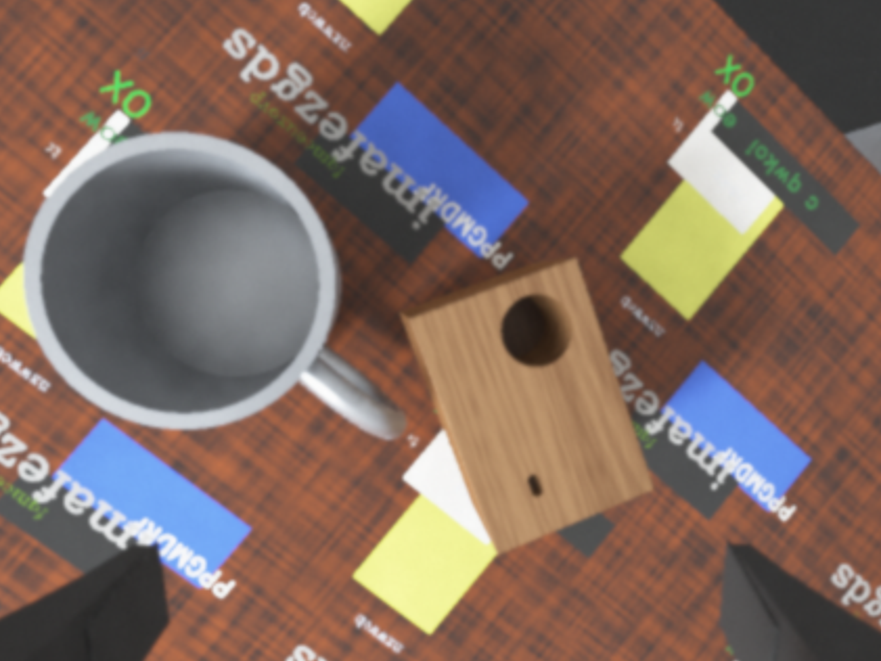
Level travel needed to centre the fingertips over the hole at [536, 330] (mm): 59
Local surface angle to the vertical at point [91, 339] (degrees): 0
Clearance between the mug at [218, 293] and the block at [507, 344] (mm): 13
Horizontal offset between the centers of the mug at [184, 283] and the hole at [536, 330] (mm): 109
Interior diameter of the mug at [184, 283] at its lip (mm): 75
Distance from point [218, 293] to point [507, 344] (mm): 115
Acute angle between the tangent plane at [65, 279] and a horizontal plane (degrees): 90
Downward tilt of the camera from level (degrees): 83
